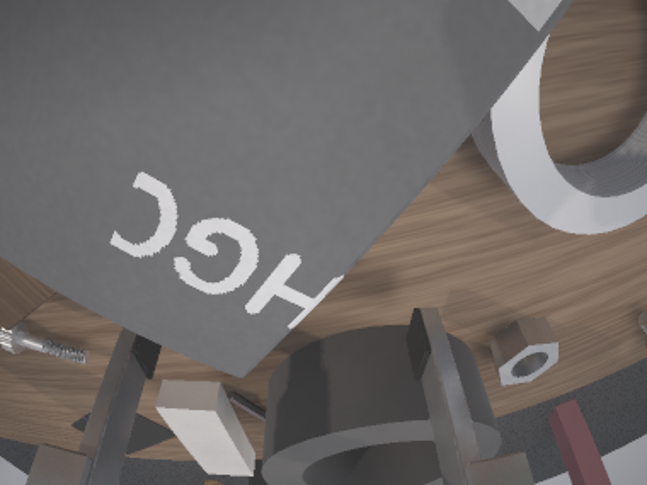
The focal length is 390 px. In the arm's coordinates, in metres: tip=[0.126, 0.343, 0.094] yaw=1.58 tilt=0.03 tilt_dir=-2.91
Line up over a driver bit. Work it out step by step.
Driver bit: pixel (247, 405)
Spot straight below the gripper: (283, 290)
Error right in the picture ≈ -0.025 m
Error up in the picture ≈ -0.085 m
Picture right, in the arm's axes = (cos(yaw), sin(yaw)) = (cos(1.58), sin(1.58)) = (-0.009, 1.000)
Picture up, in the arm's axes = (-sin(yaw), cos(yaw)) = (-1.000, -0.009)
Move = error right * picture right + error up * picture up = -0.025 * (-0.009, 1.000) + (-0.085) * (-1.000, -0.009) = (0.085, -0.024) m
New position = tip + move = (0.126, 0.343) + (0.085, -0.024) = (0.211, 0.319) m
Length of the move = sqrt(0.085^2 + (-0.024)^2) = 0.088 m
Lined up to begin with (within 0.02 m)? 0.088 >= 0.02, so no
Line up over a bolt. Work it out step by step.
Bolt: pixel (22, 339)
Spot straight below the gripper: (283, 290)
Error right in the picture ≈ -0.140 m
Error up in the picture ≈ -0.034 m
Picture right, in the arm's axes = (cos(yaw), sin(yaw)) = (cos(1.58), sin(1.58)) = (-0.009, 1.000)
Picture up, in the arm's axes = (-sin(yaw), cos(yaw)) = (-1.000, -0.009)
Move = error right * picture right + error up * picture up = -0.140 * (-0.009, 1.000) + (-0.034) * (-1.000, -0.009) = (0.035, -0.140) m
New position = tip + move = (0.126, 0.343) + (0.035, -0.140) = (0.161, 0.203) m
Length of the move = sqrt(0.035^2 + (-0.140)^2) = 0.144 m
Lined up to begin with (within 0.02 m)? 0.144 >= 0.02, so no
